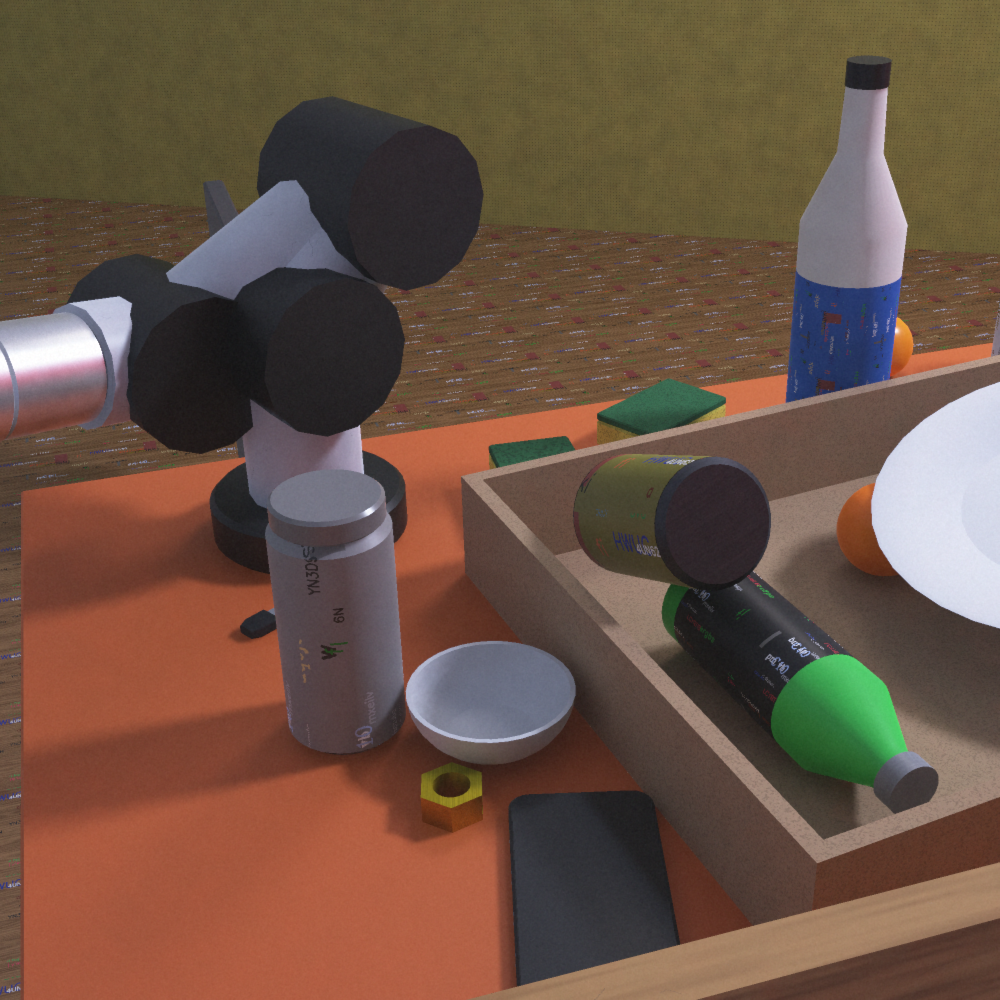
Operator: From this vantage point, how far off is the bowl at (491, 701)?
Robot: About 81.7 cm from the camera.
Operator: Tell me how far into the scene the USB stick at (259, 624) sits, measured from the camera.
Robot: I'd say 88.9 cm.
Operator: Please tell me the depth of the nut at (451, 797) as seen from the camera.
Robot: 72.5 cm.
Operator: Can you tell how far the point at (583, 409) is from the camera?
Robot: Depth: 118.2 cm.
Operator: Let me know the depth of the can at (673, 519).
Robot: Around 75.1 cm.
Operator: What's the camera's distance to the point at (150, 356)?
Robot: I'd say 87.5 cm.
